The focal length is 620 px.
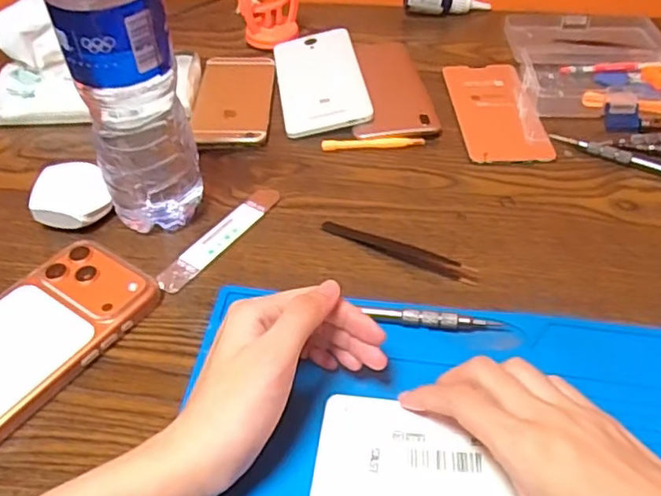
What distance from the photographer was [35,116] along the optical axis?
1.787ft

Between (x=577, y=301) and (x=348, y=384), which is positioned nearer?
(x=348, y=384)

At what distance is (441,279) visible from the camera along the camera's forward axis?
0.412m

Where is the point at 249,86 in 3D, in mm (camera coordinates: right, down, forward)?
(-74, -148, 571)

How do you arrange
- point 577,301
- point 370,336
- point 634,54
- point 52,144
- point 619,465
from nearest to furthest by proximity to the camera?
point 619,465 < point 370,336 < point 577,301 < point 52,144 < point 634,54

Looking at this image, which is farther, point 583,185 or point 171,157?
point 583,185

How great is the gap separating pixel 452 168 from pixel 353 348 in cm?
21.5

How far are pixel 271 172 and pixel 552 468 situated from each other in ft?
1.034

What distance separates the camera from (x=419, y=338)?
1.236 feet

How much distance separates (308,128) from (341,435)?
0.284 m

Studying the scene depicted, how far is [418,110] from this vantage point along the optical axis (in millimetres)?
531

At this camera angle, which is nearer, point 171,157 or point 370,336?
point 370,336

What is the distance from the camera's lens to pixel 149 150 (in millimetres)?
401

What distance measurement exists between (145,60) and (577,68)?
0.419 metres

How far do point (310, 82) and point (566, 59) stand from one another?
252mm

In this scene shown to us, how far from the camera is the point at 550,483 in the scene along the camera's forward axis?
25.4 cm

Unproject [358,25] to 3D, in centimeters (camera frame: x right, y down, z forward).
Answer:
(3.0, -24.1, 67.3)

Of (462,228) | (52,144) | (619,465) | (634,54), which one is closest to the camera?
(619,465)

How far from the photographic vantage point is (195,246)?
437 millimetres

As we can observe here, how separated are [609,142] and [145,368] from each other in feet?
1.302

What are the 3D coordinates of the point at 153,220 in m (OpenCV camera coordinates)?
(-0.126, -0.019, 0.442)

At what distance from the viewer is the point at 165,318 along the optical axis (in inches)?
15.51

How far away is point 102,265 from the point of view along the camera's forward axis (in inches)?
16.10
